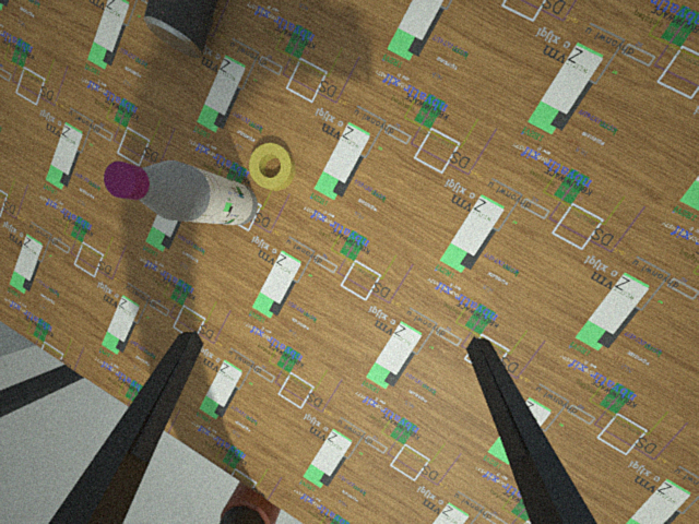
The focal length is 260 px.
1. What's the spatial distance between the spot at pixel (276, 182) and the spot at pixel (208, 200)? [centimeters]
10.5 centimetres
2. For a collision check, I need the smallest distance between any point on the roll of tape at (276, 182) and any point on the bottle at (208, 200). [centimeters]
1.7 centimetres
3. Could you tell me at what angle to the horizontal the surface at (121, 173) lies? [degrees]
0°
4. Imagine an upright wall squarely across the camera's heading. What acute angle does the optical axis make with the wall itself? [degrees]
10°
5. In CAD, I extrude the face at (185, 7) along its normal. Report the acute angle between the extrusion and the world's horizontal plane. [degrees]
41°
